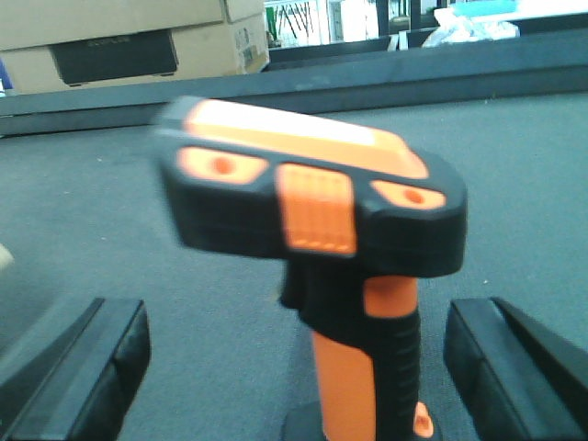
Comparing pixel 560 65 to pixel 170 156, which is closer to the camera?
pixel 170 156

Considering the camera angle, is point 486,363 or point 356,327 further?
point 356,327

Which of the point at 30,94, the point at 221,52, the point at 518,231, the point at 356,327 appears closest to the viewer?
the point at 356,327

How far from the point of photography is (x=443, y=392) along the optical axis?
266 millimetres

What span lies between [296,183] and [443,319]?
0.224 metres

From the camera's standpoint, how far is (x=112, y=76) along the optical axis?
2.872 ft

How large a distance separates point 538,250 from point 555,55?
442mm

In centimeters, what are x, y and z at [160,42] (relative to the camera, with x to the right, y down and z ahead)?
(-24.1, -30.0, 83.0)

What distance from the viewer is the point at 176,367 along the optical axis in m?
0.299

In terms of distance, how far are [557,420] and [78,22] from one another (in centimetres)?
93.8

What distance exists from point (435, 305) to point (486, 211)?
0.144 m

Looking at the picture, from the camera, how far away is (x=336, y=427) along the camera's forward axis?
20.4cm

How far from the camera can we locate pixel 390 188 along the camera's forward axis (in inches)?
5.62

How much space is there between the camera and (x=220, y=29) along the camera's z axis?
0.803m

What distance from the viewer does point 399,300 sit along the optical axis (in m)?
0.165

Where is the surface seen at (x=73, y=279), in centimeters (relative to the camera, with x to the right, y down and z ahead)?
(-20.4, 6.7, 42.8)

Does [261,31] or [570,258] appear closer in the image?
[570,258]

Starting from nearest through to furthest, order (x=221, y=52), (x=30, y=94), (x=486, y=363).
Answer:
(x=486, y=363), (x=221, y=52), (x=30, y=94)

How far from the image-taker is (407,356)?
178 millimetres

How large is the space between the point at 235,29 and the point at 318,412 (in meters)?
0.733

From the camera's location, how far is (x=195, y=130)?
14.9cm

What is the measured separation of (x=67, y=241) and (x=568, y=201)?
50.5 cm

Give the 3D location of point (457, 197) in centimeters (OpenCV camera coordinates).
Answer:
(5.1, -0.3, 14.4)
